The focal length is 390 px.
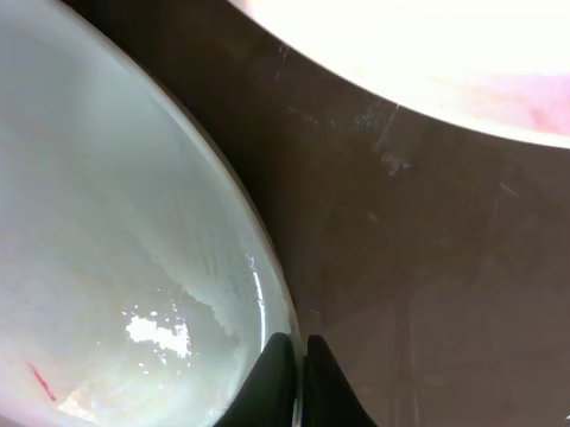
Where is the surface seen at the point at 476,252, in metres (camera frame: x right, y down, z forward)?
(0.044, 0.009, 0.086)

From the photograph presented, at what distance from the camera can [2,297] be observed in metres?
0.12

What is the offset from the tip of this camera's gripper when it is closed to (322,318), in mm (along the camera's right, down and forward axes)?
(7, -7, 7)

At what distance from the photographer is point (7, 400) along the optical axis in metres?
0.15

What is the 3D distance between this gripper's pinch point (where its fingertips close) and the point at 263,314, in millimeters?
13

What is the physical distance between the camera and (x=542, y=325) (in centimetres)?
8.9

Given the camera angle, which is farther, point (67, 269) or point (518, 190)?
point (67, 269)

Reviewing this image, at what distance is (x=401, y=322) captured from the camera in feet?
0.32

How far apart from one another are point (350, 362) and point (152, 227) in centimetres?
6.4

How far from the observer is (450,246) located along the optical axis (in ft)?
0.28

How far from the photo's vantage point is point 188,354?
0.11 meters

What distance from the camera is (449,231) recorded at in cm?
8.5

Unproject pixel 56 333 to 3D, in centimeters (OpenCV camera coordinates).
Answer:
(-7.3, 3.8, 12.4)

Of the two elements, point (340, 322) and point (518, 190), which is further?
point (340, 322)

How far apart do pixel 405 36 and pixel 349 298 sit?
0.201ft

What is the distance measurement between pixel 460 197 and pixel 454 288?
0.91 inches

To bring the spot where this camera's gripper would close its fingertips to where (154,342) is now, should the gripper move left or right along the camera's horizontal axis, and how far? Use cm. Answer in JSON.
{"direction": "left", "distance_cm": 4.1}

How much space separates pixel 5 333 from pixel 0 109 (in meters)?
0.08

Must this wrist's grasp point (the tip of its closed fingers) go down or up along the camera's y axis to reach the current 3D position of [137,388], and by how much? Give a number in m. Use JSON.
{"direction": "down", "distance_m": 0.022}

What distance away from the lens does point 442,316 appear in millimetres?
94

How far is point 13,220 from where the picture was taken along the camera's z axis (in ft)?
0.36

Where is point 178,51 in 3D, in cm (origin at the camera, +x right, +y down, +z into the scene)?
(-2.3, -3.5, 8.3)

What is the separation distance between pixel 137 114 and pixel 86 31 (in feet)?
0.07

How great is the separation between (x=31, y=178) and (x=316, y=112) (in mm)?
77
